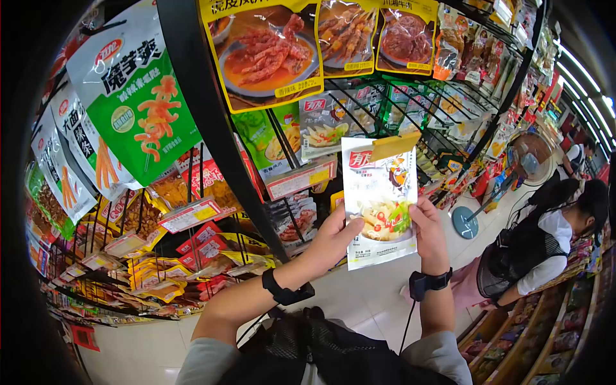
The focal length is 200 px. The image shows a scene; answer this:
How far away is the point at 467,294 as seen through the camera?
0.94 m

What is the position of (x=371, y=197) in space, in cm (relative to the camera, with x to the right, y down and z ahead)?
(8.0, 0.6, 32.5)

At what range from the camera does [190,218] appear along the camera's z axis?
0.22 m

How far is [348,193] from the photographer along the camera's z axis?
322 millimetres

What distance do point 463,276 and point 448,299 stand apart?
965 millimetres

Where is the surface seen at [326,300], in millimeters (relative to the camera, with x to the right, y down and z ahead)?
(24, 813, 1351)

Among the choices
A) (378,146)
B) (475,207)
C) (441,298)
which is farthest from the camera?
(475,207)

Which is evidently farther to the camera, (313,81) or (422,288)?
(422,288)

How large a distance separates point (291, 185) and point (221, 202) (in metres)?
0.30

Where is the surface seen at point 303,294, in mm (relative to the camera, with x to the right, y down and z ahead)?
(-40, 191, 342)

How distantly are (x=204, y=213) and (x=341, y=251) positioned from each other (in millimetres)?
210

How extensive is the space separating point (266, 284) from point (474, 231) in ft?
8.16

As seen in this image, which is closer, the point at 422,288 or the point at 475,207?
the point at 422,288

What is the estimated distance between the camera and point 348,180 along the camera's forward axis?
1.050 feet

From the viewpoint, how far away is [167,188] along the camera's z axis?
405 millimetres

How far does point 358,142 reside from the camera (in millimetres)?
325

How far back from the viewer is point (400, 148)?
0.993ft

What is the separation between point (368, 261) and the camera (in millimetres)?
336

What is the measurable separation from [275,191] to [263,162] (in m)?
0.31

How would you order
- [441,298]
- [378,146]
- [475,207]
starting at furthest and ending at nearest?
[475,207], [441,298], [378,146]

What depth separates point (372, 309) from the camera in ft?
4.40

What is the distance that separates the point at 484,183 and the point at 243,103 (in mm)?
2667
